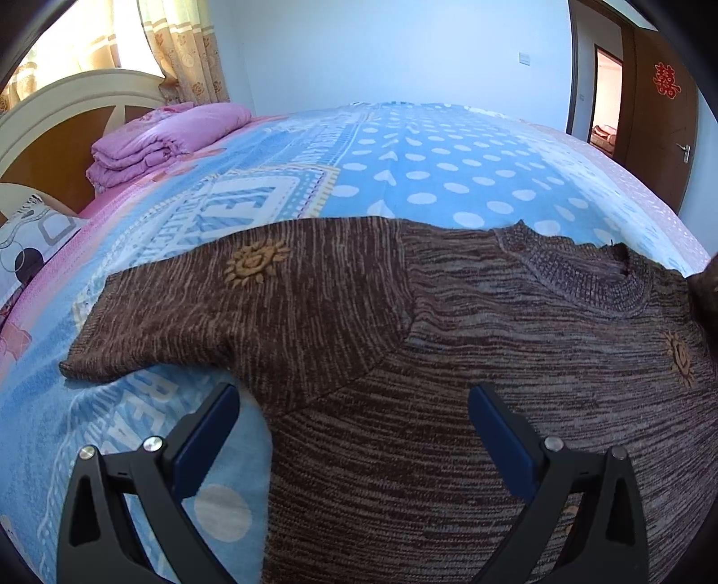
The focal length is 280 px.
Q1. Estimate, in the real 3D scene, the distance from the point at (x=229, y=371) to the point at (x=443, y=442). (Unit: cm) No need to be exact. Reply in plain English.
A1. The distance from the point at (x=229, y=371) to the point at (x=443, y=442) is 12 cm.

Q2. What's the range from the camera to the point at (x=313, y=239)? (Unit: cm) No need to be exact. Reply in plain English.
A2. The depth of the point at (x=313, y=239) is 21 cm.

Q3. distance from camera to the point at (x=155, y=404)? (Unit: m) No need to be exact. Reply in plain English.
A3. The point at (x=155, y=404) has a depth from the camera of 0.12 m.

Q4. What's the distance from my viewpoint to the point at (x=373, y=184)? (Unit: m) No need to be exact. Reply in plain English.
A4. In this image, the depth of the point at (x=373, y=184) is roughly 0.29 m.

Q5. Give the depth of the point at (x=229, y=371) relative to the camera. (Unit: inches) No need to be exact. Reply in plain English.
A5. Seen from the camera, the point at (x=229, y=371) lies at a depth of 5 in.

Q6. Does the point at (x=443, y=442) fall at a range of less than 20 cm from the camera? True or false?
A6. True.

